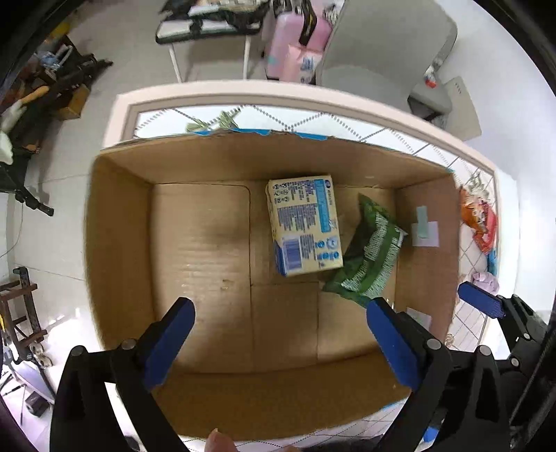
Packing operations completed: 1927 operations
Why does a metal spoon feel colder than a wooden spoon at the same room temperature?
Metal conducts heat away from the hand more quickly than wood does.

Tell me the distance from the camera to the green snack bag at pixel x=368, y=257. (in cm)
21.1 cm

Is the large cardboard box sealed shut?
No, the large cardboard box is open at the top.

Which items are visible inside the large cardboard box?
A small blue-and-tan carton and a green packet.

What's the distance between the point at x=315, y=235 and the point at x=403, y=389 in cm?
21.4 cm

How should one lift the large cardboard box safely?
It should be supported from beneath on both sides and kept level so that its contents do not slide.

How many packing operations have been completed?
1927 operations

